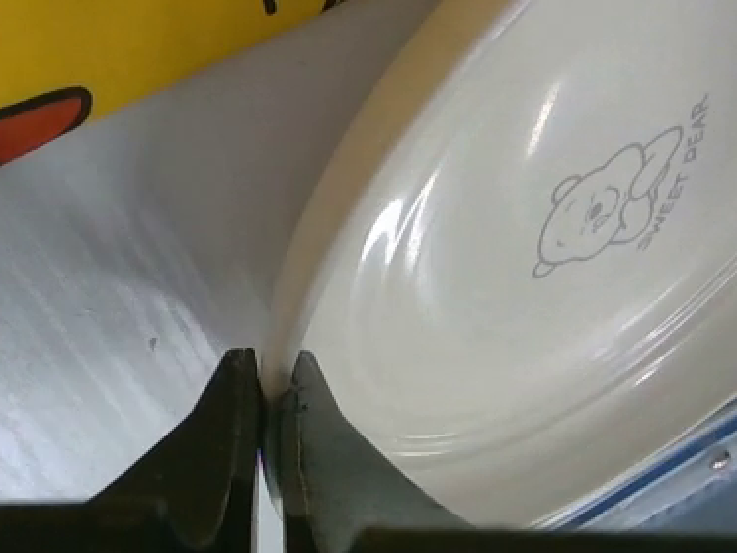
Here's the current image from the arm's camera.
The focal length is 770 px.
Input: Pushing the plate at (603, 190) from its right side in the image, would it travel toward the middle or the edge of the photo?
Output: the middle
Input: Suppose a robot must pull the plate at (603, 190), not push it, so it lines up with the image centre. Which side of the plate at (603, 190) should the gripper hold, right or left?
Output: left
